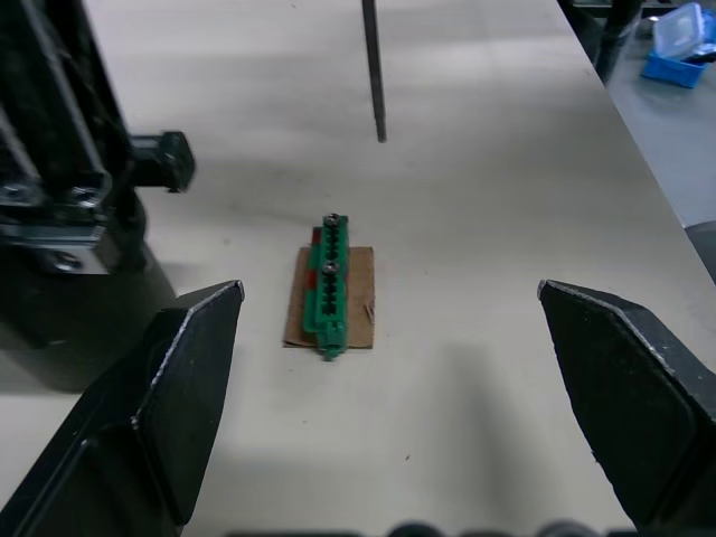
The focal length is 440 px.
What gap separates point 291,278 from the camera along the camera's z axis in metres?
0.149

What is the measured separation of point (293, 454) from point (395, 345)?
4.2cm

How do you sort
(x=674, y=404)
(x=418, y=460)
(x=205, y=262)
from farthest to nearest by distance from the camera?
1. (x=205, y=262)
2. (x=418, y=460)
3. (x=674, y=404)

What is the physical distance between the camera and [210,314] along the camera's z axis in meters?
0.083

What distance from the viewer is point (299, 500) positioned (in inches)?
4.10

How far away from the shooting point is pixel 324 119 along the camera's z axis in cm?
21.0

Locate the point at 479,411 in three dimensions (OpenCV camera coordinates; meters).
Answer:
(0.034, 0.039, 0.116)

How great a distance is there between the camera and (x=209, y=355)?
0.082 m

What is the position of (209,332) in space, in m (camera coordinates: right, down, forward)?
(-0.027, 0.013, 0.082)

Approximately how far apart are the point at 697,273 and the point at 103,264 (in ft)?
0.569

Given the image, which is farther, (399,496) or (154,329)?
(399,496)

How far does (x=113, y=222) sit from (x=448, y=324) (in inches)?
3.68

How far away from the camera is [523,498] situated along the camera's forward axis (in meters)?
0.102

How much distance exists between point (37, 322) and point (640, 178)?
0.681 feet

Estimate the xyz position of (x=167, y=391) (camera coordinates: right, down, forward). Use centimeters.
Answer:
(-2.7, 1.8, 6.4)

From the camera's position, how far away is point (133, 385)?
0.203ft

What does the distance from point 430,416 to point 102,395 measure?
0.081 m

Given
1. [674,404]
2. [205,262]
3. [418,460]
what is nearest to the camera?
[674,404]

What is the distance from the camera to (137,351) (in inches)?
2.63

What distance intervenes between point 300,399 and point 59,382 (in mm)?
66

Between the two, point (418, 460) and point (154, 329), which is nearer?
point (154, 329)

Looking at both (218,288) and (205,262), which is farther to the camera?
(205,262)

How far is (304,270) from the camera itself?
5.89 inches
